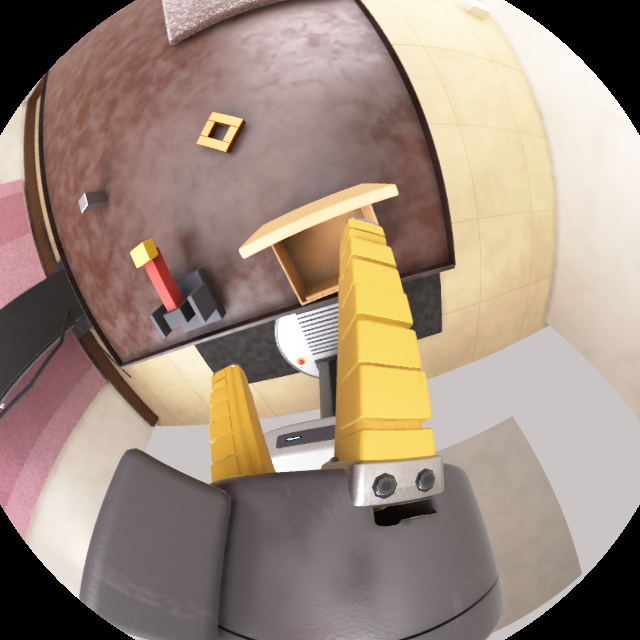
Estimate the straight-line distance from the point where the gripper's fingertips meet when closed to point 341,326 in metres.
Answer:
0.074

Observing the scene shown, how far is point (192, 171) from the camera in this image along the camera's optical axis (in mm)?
267

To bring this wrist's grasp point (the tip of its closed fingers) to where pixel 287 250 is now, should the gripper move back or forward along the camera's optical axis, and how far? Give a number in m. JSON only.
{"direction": "forward", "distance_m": 0.201}

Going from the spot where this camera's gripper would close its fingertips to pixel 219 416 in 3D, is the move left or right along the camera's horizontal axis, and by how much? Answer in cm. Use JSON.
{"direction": "left", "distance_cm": 5.5}

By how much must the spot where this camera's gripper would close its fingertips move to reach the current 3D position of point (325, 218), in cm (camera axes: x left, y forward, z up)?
(-0.1, 2.1, 9.6)

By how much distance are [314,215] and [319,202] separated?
66mm

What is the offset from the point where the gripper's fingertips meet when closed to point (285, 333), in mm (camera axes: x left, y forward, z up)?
(154, 823, -42)

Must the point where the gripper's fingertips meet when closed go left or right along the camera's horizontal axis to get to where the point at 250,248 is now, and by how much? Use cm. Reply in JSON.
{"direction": "left", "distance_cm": 6.0}

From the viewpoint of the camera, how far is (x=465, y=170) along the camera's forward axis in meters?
0.812

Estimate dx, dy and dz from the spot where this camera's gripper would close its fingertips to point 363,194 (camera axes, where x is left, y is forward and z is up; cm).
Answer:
(-3.0, 1.1, 11.4)

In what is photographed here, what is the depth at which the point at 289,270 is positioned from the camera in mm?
310

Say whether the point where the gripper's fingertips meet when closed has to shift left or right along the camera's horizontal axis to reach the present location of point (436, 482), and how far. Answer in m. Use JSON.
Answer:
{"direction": "right", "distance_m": 0.019}

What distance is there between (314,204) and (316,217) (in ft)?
0.217

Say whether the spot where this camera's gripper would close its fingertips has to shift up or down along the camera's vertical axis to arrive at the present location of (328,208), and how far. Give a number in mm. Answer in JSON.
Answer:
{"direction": "up", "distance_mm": 103}

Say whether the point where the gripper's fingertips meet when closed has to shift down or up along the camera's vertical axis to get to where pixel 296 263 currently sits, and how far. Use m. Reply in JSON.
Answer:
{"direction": "up", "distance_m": 0.109}

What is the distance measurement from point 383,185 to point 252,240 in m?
0.120

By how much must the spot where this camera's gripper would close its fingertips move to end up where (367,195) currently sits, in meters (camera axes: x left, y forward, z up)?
(-0.034, 0.011, 0.113)

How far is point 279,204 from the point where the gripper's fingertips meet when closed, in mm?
266

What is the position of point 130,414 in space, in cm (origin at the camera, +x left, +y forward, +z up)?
(185.9, 148.2, -92.7)

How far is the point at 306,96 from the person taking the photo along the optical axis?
0.711ft
